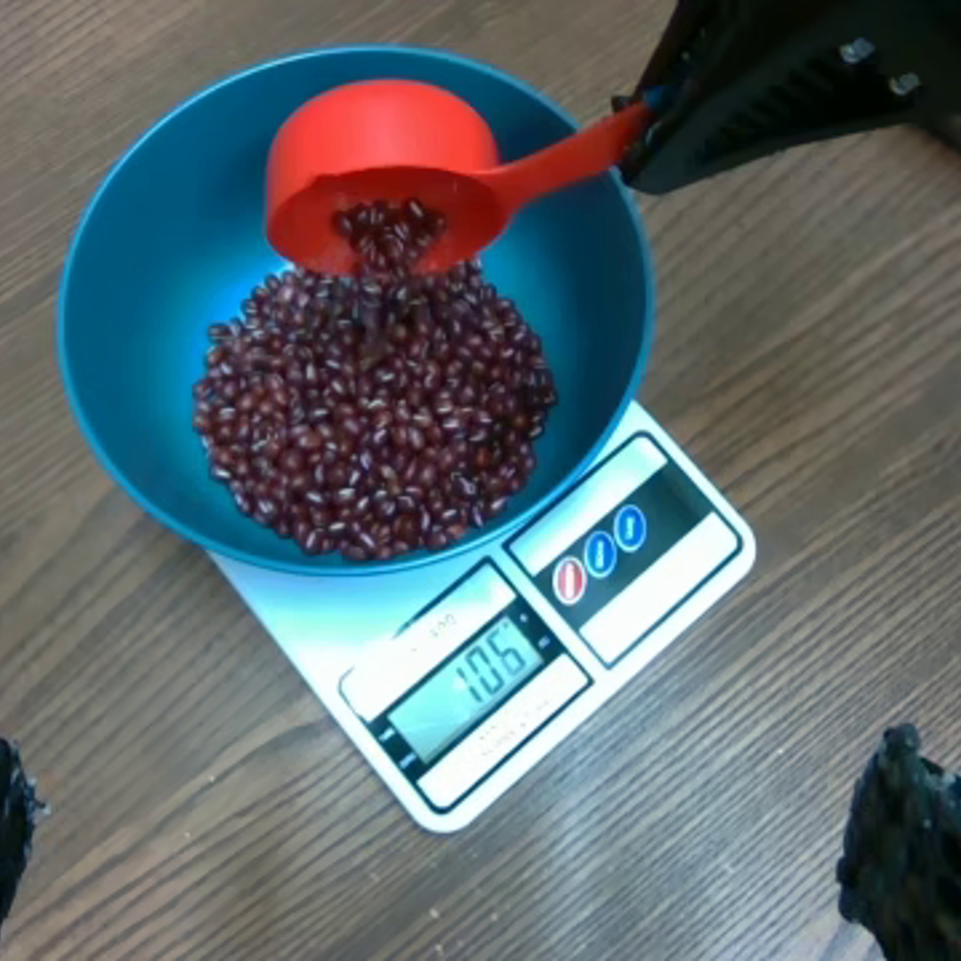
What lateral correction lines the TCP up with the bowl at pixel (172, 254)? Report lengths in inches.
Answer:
About 3.6 in left, I think.
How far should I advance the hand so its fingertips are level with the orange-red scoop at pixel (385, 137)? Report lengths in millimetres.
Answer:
Close to 147 mm.
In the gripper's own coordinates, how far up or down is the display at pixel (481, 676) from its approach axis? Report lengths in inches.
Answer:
In the gripper's own frame, the vertical correction needed to align with the display at pixel (481, 676) is 4.5 in down.
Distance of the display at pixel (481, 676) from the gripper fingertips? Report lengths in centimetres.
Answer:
The fingertips are 19.9 cm from the display at pixel (481, 676).
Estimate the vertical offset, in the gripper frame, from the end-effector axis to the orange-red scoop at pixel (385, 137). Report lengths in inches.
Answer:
In gripper coordinates, the vertical correction needed to align with the orange-red scoop at pixel (385, 137) is 2.2 in up.
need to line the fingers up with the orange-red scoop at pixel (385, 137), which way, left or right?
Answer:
Left, judging by the image.
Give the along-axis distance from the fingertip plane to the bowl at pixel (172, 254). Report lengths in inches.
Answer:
That'd be 8.5 in.
